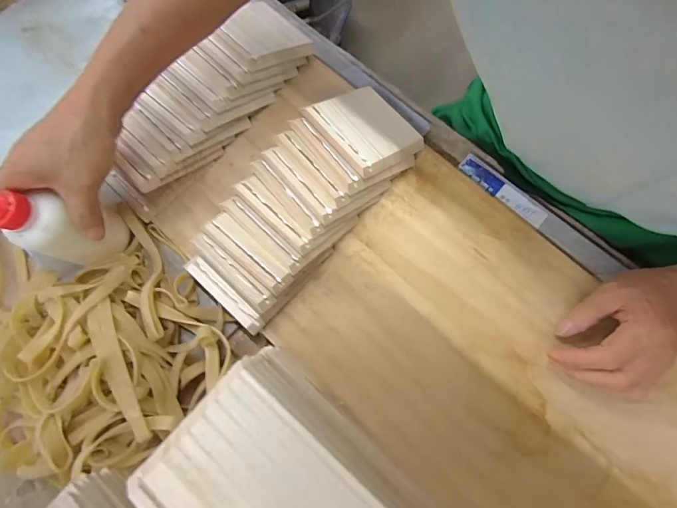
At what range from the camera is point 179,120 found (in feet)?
1.234

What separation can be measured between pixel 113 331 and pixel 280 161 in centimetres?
20.8

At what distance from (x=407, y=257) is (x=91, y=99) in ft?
0.970

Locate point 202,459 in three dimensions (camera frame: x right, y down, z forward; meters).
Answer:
(-0.080, 0.120, 0.224)

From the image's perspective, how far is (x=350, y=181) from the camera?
1.151ft

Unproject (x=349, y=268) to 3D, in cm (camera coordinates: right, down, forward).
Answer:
(1.1, 1.5, 37.8)

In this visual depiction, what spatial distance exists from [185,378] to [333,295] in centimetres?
15.1

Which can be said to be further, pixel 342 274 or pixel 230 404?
pixel 342 274

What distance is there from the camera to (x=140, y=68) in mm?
295

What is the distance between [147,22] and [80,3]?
0.909ft

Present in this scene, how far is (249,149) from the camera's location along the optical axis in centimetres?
41.6

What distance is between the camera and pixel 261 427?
0.225 metres

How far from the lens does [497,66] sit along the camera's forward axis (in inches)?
10.84

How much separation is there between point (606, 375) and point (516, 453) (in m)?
0.099

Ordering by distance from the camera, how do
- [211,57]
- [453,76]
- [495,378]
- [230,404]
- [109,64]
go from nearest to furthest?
[230,404] → [109,64] → [495,378] → [211,57] → [453,76]

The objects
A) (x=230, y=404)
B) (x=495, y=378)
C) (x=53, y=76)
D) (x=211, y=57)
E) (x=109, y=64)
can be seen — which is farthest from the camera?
(x=53, y=76)

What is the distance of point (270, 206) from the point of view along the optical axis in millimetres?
353

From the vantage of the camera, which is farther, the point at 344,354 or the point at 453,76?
the point at 453,76

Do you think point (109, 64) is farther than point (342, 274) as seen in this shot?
No

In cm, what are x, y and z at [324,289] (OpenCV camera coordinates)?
(-1.3, 3.5, 37.4)

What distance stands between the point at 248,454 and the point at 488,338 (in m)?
0.237

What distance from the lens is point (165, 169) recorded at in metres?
0.371

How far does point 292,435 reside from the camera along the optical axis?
0.734ft
